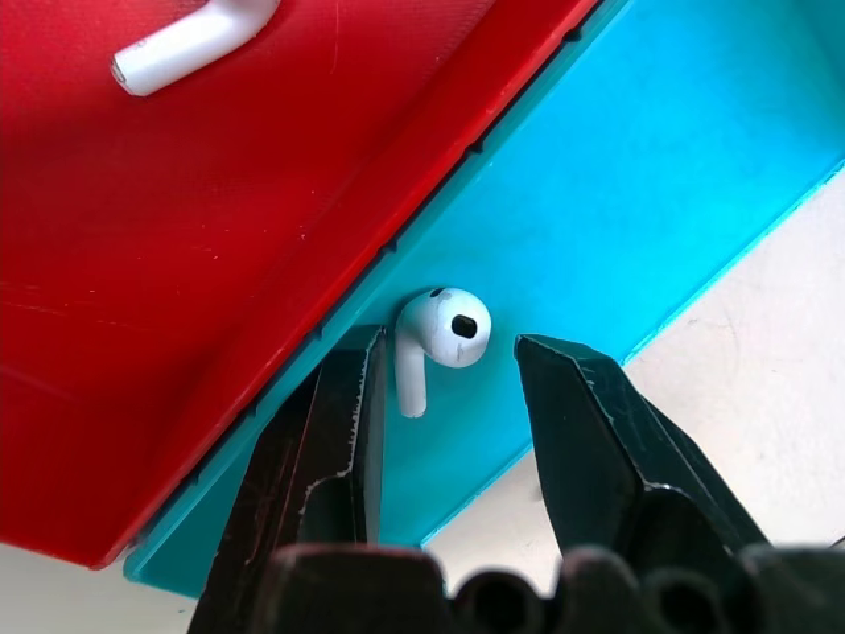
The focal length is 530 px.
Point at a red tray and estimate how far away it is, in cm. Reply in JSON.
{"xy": [189, 225], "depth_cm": 9.1}
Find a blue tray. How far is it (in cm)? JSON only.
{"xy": [676, 131], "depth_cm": 10.1}
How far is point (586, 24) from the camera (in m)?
0.066
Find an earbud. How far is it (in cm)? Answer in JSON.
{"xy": [444, 324], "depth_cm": 9.7}
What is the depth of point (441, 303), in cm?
9.8
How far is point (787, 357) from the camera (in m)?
0.134
